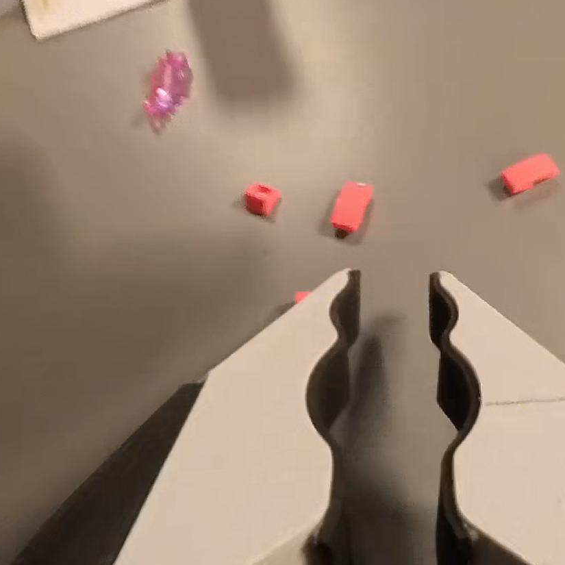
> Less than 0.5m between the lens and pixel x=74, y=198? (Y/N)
Y
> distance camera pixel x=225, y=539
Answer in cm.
7.0cm
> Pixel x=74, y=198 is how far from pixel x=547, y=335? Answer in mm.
157mm
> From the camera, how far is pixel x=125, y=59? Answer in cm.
22.3cm
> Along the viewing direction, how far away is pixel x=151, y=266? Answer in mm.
186mm
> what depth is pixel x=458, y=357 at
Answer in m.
0.096m
